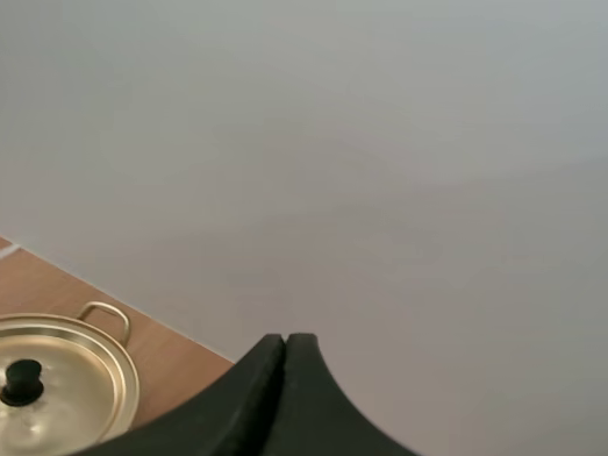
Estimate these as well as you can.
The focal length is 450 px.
### If you measured the black knob with a tape, what would you get along its longest side? Tell me briefly.
3.4 centimetres.

### Depth of the black knob from the viewer? Answer in a sentence.
It's 32.6 centimetres away.

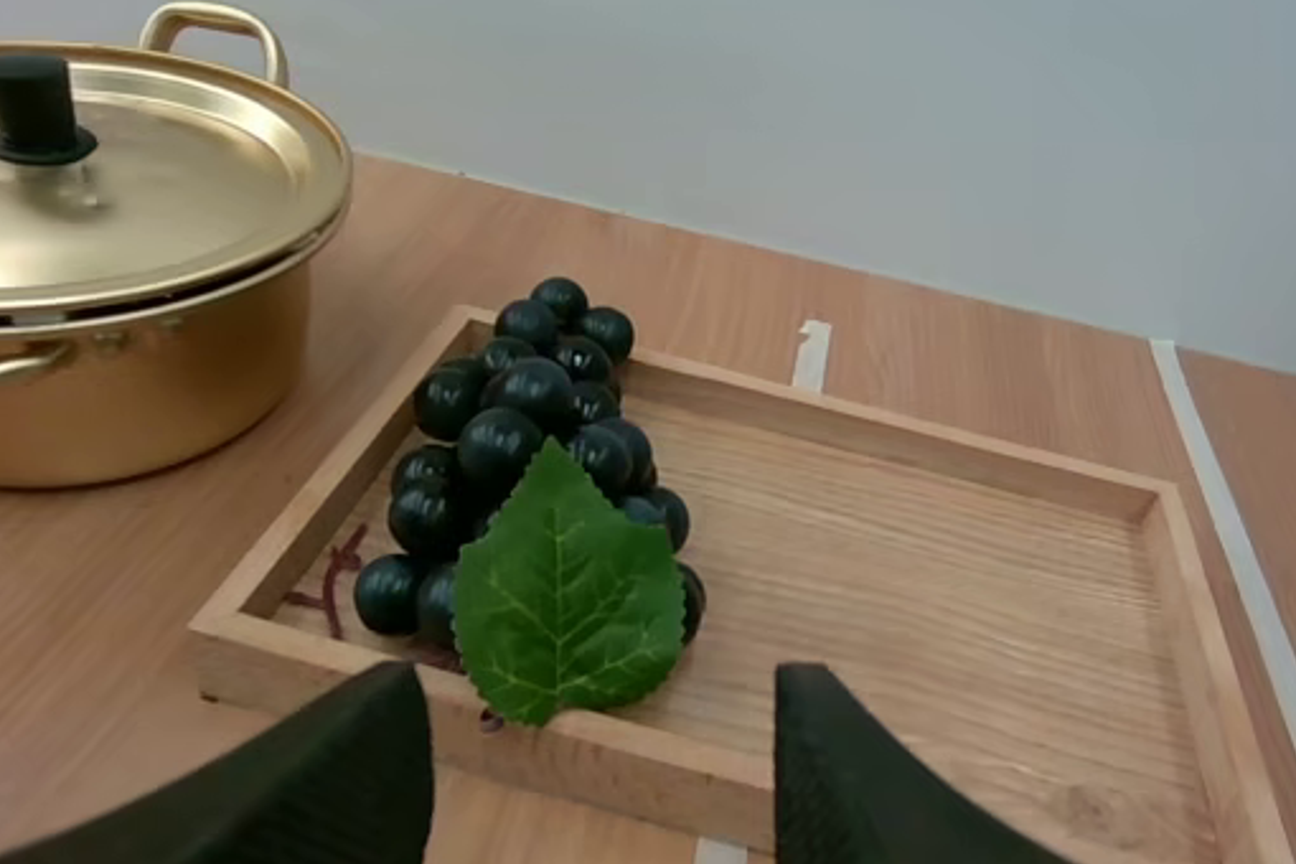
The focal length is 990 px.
### Depth of the wooden tray from the viewer? Answer in a sentence.
It's 30.5 centimetres away.

